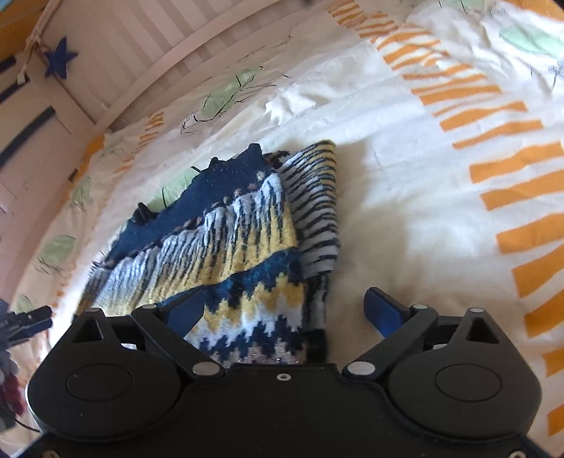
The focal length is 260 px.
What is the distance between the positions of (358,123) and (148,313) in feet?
0.799

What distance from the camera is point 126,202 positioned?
536 mm

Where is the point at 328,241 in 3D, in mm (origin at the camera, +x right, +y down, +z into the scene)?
(26, 7, 159)

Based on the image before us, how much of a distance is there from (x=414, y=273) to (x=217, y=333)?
12.1 cm

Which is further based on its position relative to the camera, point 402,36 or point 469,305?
point 402,36

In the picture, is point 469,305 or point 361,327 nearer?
point 469,305

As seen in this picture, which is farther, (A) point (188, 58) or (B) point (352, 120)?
(A) point (188, 58)

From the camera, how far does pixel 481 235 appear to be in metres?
0.119

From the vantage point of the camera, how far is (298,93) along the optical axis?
34.1 centimetres

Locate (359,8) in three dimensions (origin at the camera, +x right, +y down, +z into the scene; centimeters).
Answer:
(22.1, -66.0, 55.5)

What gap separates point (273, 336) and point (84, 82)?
1550mm

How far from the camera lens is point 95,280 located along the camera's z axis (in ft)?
1.063

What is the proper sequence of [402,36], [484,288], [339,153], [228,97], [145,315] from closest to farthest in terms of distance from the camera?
[145,315]
[484,288]
[339,153]
[402,36]
[228,97]

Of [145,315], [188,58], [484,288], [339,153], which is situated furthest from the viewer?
[188,58]

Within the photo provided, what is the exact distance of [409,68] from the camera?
10.25 inches

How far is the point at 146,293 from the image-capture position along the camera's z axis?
233 millimetres

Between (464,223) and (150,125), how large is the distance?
109.9cm

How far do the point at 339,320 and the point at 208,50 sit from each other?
1.139 metres

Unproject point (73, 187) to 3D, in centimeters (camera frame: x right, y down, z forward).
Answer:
(-90.3, -17.8, 84.2)

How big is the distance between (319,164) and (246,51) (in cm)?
92.2

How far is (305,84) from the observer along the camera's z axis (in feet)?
1.121

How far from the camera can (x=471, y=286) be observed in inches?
4.25

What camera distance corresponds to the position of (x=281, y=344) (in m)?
0.120
